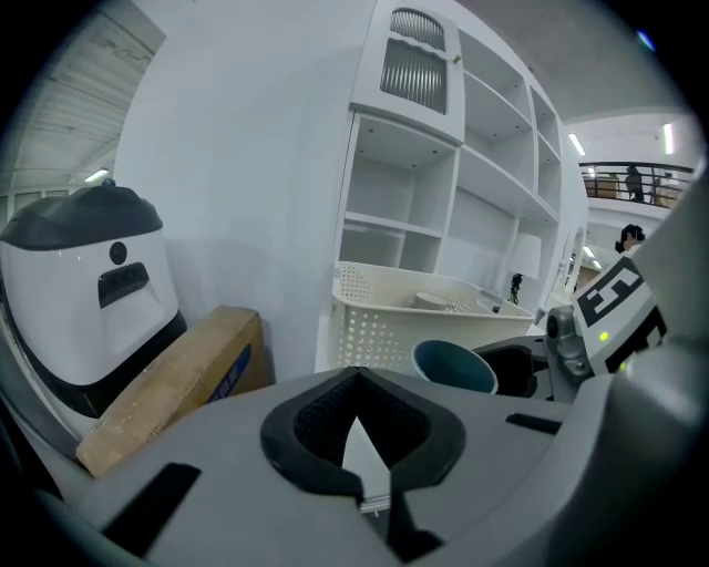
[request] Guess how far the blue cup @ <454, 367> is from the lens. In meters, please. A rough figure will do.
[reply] 0.15 m
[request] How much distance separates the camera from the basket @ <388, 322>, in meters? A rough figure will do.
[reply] 0.17 m
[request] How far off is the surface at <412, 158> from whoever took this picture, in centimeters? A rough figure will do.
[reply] 44 cm
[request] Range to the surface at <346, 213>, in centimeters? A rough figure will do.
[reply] 35 cm
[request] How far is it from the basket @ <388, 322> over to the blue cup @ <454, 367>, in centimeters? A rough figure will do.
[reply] 9 cm
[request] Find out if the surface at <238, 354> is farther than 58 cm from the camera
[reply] no
